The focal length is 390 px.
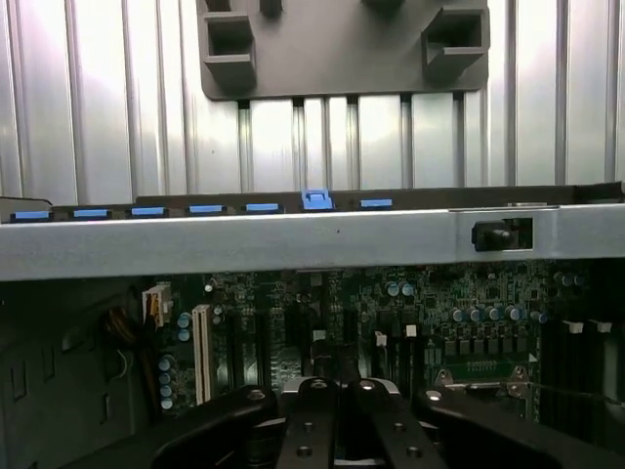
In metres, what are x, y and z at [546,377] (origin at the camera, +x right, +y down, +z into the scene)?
(0.171, 0.100, 0.276)

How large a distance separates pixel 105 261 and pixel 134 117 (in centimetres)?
19.8

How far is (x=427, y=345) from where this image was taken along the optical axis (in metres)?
0.271

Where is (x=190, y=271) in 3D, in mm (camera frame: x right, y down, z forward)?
(-36, 10, 115)

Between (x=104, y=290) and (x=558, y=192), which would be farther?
(x=558, y=192)

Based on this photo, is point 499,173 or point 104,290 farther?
point 499,173

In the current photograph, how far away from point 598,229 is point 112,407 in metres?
0.247

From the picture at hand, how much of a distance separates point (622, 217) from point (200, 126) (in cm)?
24.9

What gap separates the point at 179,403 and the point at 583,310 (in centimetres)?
29.5

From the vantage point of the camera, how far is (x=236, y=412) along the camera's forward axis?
9.2cm

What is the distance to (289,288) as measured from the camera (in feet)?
0.874

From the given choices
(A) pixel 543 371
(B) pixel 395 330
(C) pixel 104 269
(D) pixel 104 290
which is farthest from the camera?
(A) pixel 543 371

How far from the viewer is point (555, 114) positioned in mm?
285

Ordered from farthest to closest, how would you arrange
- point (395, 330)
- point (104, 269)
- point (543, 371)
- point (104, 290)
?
point (543, 371)
point (395, 330)
point (104, 290)
point (104, 269)

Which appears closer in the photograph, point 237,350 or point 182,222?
point 182,222

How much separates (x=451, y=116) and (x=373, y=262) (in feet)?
0.691

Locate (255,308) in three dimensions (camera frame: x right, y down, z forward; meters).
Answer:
(-0.039, 0.048, 0.266)

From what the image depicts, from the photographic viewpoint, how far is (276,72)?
0.273 meters

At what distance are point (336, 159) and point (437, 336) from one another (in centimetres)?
14.6

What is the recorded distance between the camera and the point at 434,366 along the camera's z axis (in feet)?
0.894

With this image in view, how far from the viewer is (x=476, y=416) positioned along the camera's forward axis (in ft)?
0.298

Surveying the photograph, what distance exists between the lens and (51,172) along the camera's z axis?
27.3 cm

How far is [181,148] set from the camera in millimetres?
277
